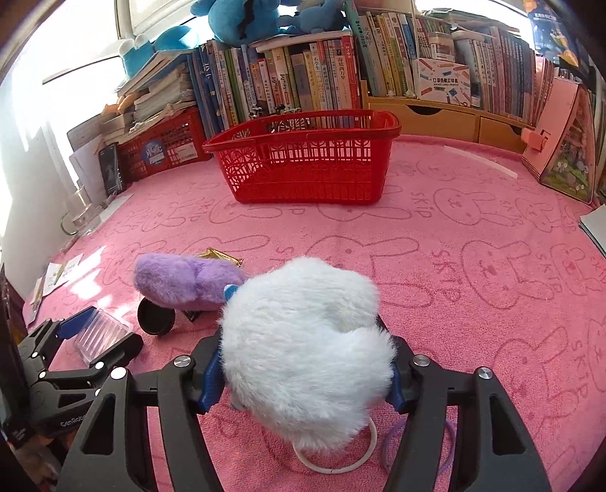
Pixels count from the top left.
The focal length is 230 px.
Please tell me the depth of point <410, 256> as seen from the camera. 17.7cm
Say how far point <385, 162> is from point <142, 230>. 33.6cm
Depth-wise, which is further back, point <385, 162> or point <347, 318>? point <385, 162>
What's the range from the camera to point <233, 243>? 22.3cm
